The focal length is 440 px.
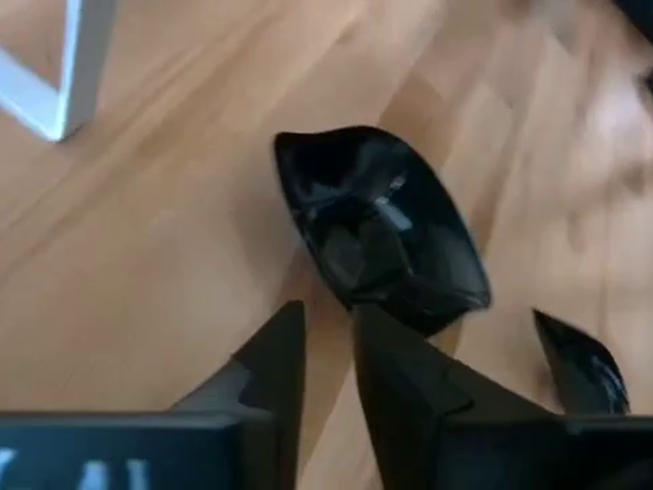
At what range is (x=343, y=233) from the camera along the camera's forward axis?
0.537ft

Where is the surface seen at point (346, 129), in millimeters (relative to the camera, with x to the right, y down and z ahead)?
(8, -46, 177)

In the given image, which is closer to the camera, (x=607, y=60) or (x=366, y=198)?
(x=366, y=198)

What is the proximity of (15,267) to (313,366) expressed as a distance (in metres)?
0.11

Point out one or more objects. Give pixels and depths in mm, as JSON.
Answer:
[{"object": "rounded dish", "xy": [381, 227], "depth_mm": 171}]

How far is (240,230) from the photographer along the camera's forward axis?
0.562 feet

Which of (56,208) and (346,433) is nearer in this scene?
(56,208)

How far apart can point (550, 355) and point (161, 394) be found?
7.39 inches

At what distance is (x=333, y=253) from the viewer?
0.16 m

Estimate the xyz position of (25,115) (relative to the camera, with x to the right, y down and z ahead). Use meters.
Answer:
(-0.102, -0.044, 0.141)

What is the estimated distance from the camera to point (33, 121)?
0.14m

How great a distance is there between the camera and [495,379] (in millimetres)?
217

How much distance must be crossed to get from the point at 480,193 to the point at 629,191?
19.7cm

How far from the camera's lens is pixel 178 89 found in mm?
180

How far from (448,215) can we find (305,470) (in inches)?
4.49

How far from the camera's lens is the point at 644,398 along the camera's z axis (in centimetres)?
27.9

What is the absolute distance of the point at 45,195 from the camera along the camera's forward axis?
137 mm

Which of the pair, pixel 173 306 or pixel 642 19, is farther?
pixel 642 19
